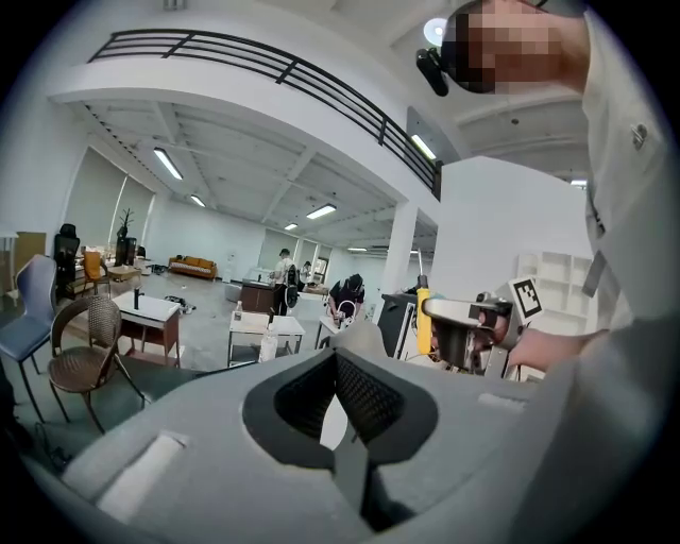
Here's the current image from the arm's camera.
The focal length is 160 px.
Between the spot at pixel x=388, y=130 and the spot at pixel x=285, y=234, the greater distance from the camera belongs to the spot at pixel x=285, y=234.
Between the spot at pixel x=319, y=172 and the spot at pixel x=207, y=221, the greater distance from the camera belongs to the spot at pixel x=207, y=221.
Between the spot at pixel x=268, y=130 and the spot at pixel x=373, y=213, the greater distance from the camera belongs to the spot at pixel x=373, y=213.
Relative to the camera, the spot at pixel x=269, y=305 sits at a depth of 3.46 meters.
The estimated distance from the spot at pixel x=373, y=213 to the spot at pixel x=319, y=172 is 1.55 meters.
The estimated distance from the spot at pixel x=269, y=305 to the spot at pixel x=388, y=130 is 4.10 meters.
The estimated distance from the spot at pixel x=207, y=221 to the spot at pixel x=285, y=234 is 2.72 meters.
